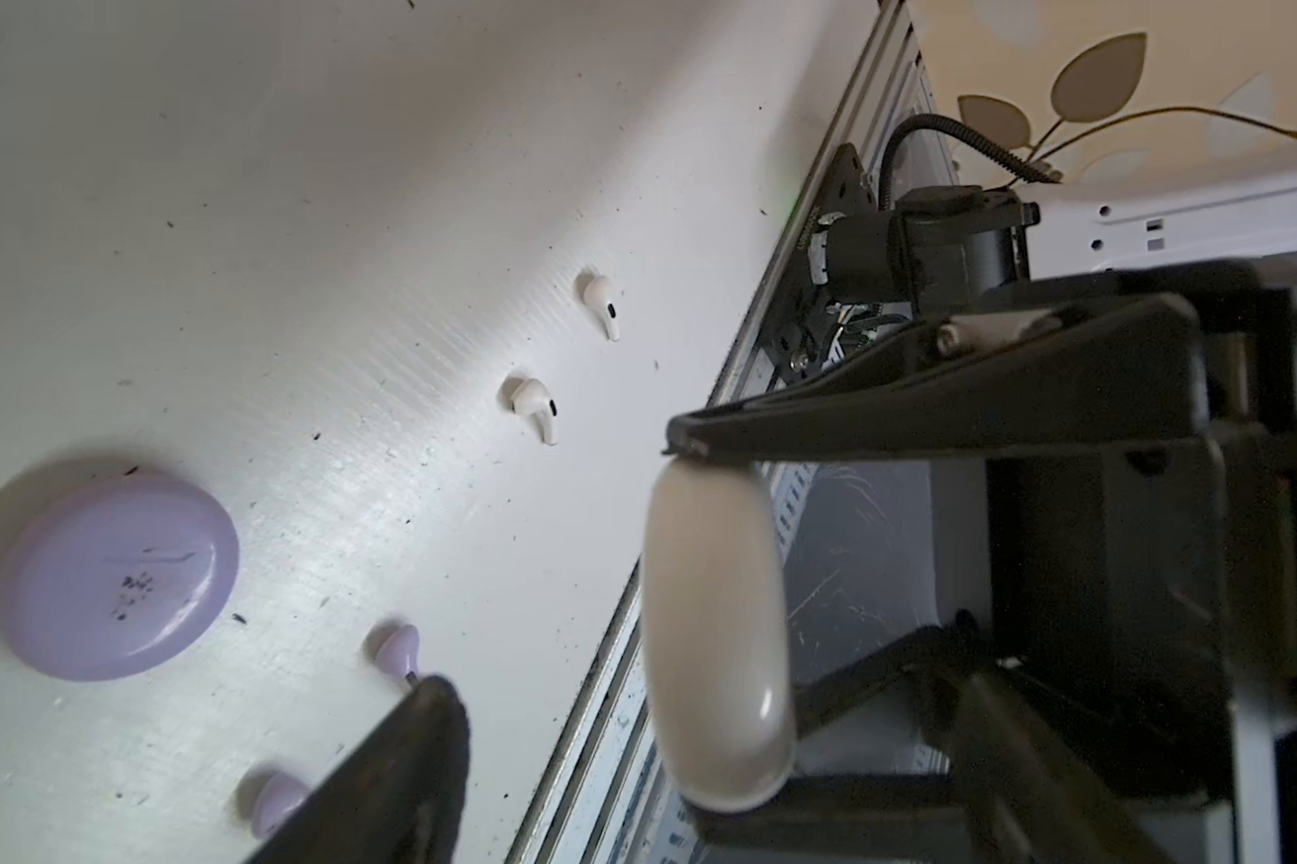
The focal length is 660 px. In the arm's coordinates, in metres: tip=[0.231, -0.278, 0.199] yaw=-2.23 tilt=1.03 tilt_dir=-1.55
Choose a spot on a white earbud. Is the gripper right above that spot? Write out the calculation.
White earbud: at (535, 402)
Spot straight below the gripper: (710, 720)
Error right in the picture: about 0.106 m, after correcting for the viewing angle (in raw pixels, the point is left of the landing spot)
Error up in the picture: about 0.044 m
Picture right, in the arm's axes = (cos(yaw), sin(yaw)) = (cos(-2.23), sin(-2.23)) = (-0.612, -0.790)
Picture up, in the arm's axes = (-sin(yaw), cos(yaw)) = (0.790, -0.612)
Move = error right * picture right + error up * picture up = 0.106 * (-0.612, -0.790) + 0.044 * (0.790, -0.612) = (-0.030, -0.111) m
Target = tip + move = (0.231, -0.278) + (-0.030, -0.111) = (0.201, -0.389) m
Distance to move = sqrt((-0.030)^2 + (-0.111)^2) = 0.115 m
Lined up (within 0.02 m)? 0.115 >= 0.02, so no
